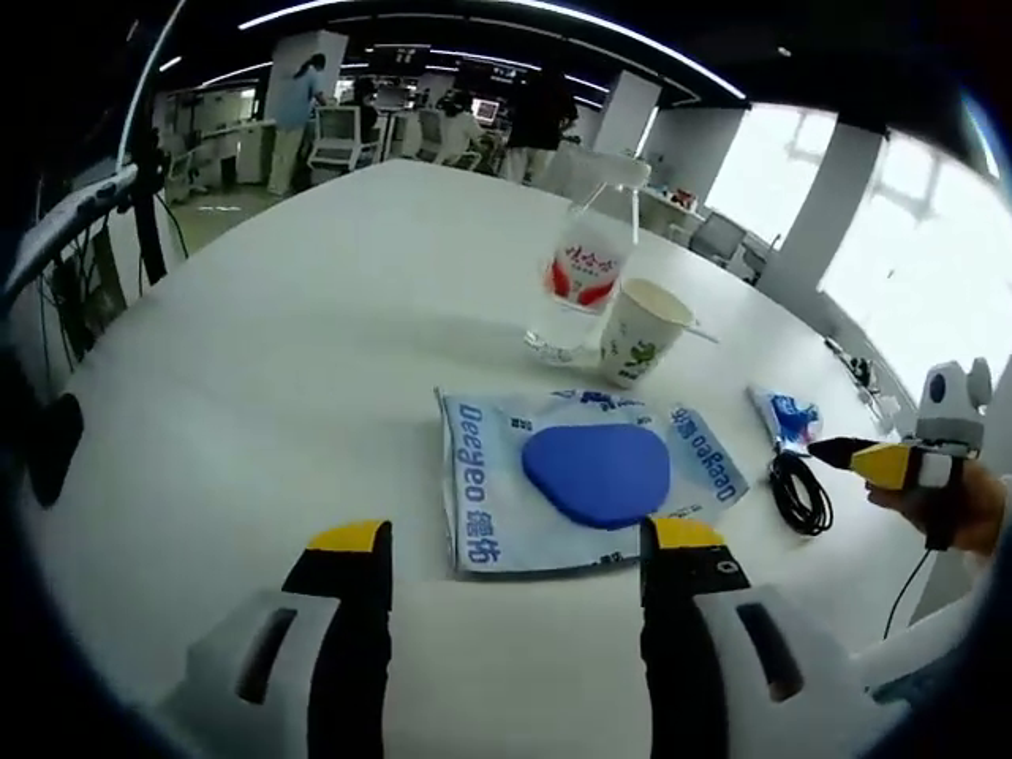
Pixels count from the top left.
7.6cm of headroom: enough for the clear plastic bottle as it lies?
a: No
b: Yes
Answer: a: No
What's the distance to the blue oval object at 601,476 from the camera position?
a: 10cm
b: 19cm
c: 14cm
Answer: b: 19cm
